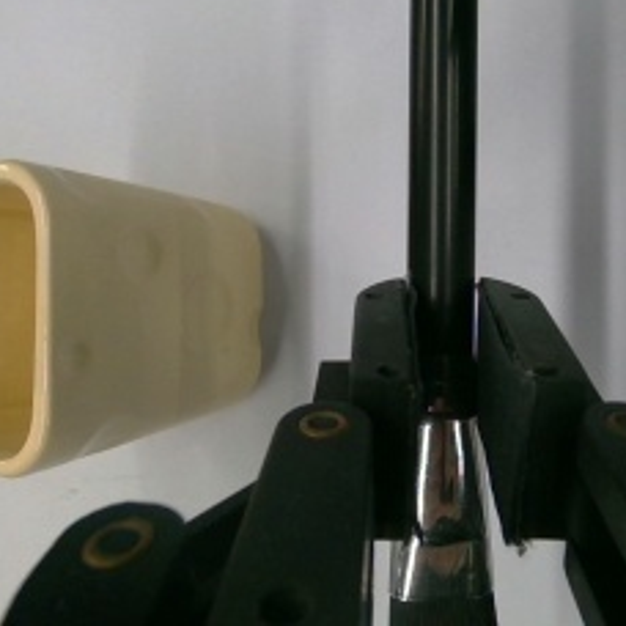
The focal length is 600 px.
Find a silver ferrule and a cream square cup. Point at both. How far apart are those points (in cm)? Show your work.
Silver ferrule: pixel (440, 569), depth ≈ 8.4 cm
Cream square cup: pixel (48, 297), depth ≈ 14.4 cm
Gap across the image ≈ 9.7 cm
Depth gap = 14.4 - 8.4 = 6.0 cm
Distance = √(gap across the image² + depth gap²) = √(9.7² + 6.0²) = 11.4 cm
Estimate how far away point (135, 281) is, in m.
0.169
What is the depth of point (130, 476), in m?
0.276
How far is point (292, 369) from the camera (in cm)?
24.6
